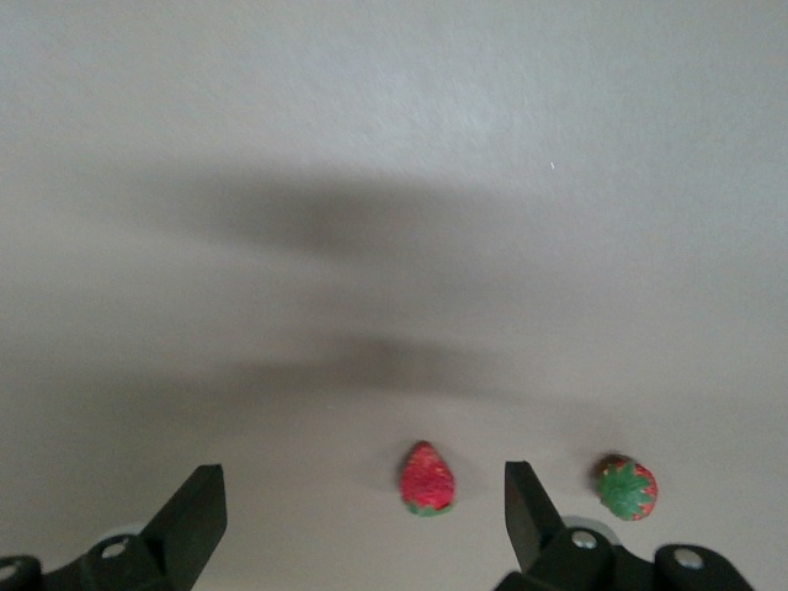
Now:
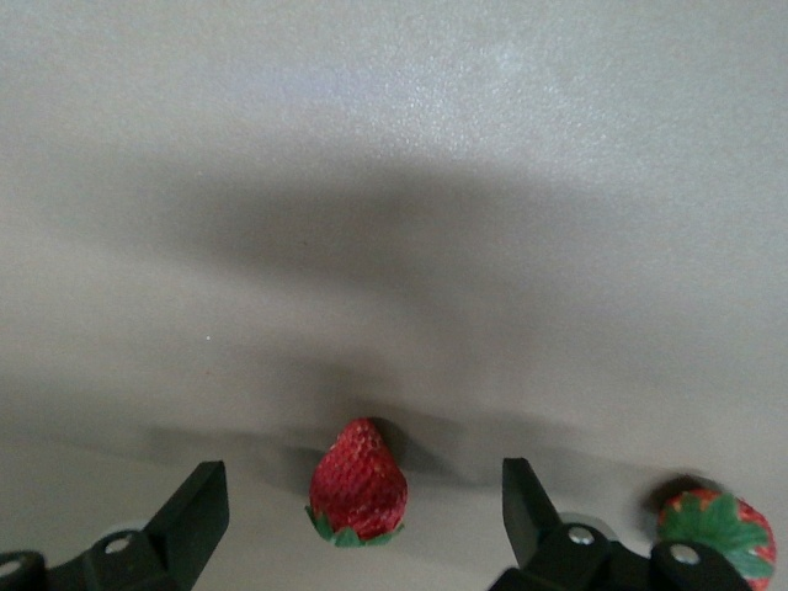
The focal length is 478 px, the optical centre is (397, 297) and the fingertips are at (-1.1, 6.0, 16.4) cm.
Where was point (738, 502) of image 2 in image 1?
[636, 466]
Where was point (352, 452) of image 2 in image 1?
[425, 464]
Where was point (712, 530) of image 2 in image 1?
[622, 482]
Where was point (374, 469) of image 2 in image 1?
[438, 473]
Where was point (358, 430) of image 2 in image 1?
[424, 450]
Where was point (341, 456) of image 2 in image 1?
[419, 467]
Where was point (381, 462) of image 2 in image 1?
[441, 468]
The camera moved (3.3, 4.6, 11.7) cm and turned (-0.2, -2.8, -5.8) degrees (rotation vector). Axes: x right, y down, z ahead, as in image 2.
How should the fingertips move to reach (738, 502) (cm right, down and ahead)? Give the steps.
Same point in image 1: (636, 466)
Lens distortion: small
With the camera's turn undone = (636, 466) rotated by (0.2, 2.8, 5.8) degrees = (647, 493)
Parallax in x = 647 - 738 = -91 px
Pixels from centre = 647 - 397 = 250 px
Depth = (focal length * move right - pixels from centre * move ahead) / parallax = (478 * 3.3 - 250 * 11.7) / (-91) = (1577.4 - 2925) / (-91) = -1347.6 / (-91) = 14.8 cm
Right of the camera = (x - centre x) * depth / focal length = (738 - 397) * 14.8 / 478 = 10.6 cm
Down from the camera = (y - centre y) * depth / focal length = (502 - 297) * 14.8 / 478 = 6.3 cm
From the fingertips = (right, down, depth) - fingertips = (10.6, 6.3, 14.8) - (-1.1, 6.0, 16.4) = (11.7, 0.3, -1.6) cm
Between the fingers? no
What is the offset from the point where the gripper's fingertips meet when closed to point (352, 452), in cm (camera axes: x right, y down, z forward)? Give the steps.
Same point in image 1: (425, 464)
Lens distortion: small
With the camera's turn undone = (425, 464) rotated by (0.2, 2.8, 5.8) degrees = (431, 466)
Parallax in x = 431 - 352 = 79 px
Pixels from centre = 431 - 397 = 34 px
Depth = (focal length * move right - pixels from centre * move ahead) / parallax = (478 * 3.3 - 34 * 11.7) / 79 = (1577.4 - 397.8) / 79 = 1179.6 / 79 = 14.9 cm
Right of the camera = (x - centre x) * depth / focal length = (352 - 397) * 14.9 / 478 = -1.4 cm
Down from the camera = (y - centre y) * depth / focal length = (452 - 297) * 14.9 / 478 = 4.8 cm
From the fingertips = (right, down, depth) - fingertips = (-1.4, 4.8, 14.9) - (-1.1, 6.0, 16.4) = (-0.3, -1.2, -1.5) cm
Between the fingers? maybe
